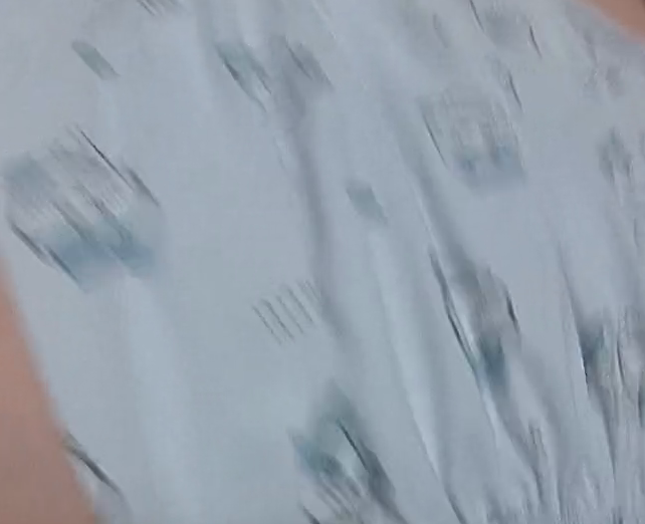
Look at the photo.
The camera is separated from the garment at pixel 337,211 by 200 millimeters.
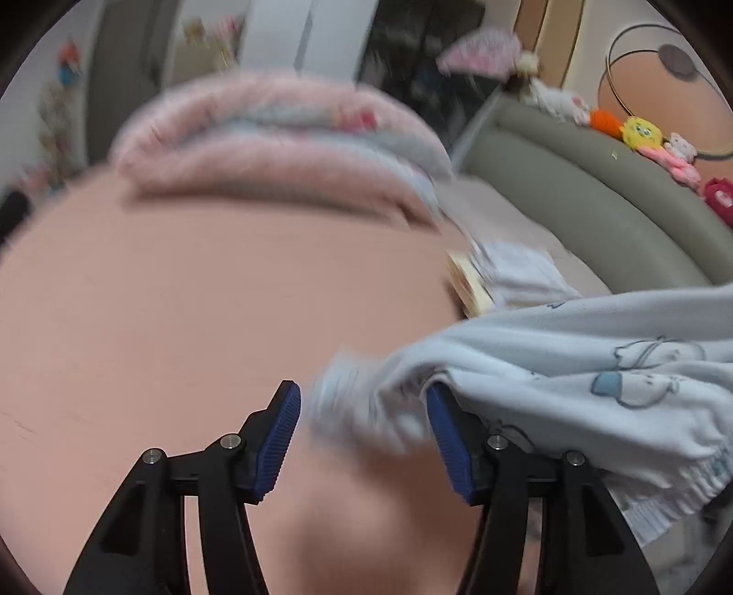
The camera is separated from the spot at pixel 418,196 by 735 millimeters.
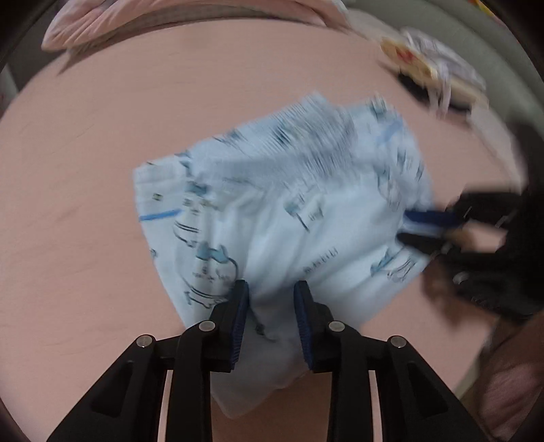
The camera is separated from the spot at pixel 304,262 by 147 millimeters.
